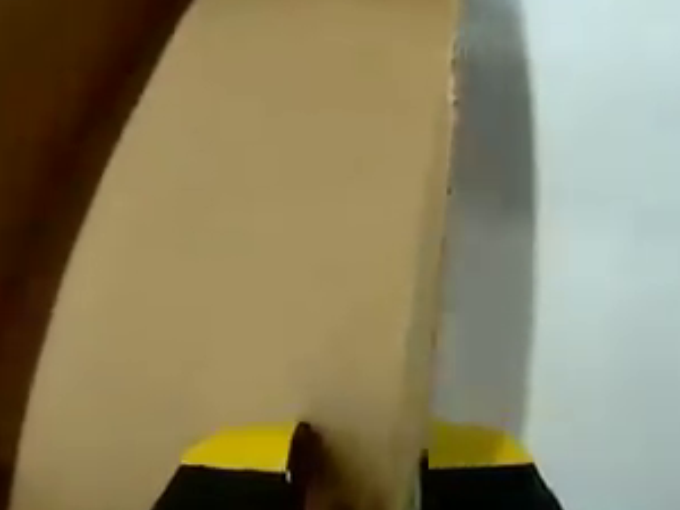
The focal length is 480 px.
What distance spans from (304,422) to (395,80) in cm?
12.2

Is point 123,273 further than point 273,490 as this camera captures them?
Yes

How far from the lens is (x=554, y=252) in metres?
0.140

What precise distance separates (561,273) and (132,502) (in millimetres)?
147

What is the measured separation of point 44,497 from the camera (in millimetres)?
121

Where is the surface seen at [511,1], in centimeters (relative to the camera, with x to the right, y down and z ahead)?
(7.8, -11.3, 18.4)

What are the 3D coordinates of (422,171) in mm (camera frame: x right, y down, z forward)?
(27, -27, 151)

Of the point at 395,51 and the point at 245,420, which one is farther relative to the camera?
the point at 395,51

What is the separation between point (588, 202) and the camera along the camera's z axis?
0.473 ft

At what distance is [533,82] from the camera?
0.541ft

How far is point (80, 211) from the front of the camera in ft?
0.534

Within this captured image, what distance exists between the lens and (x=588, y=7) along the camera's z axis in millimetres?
179

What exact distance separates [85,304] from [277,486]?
0.102 meters

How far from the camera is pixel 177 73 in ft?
0.607

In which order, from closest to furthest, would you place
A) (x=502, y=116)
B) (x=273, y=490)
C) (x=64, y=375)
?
(x=273, y=490) < (x=64, y=375) < (x=502, y=116)

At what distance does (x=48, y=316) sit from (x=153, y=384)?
0.169 ft

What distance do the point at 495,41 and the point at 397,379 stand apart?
139 millimetres

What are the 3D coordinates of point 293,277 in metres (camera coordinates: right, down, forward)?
(-0.014, 0.007, 0.142)

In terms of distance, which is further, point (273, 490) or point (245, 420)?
point (245, 420)

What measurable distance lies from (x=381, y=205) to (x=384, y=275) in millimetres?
23

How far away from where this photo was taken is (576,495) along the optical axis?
11.1 centimetres

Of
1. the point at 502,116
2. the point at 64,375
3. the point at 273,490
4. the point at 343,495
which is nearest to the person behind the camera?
the point at 273,490

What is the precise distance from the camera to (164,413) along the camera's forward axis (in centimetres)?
13.0
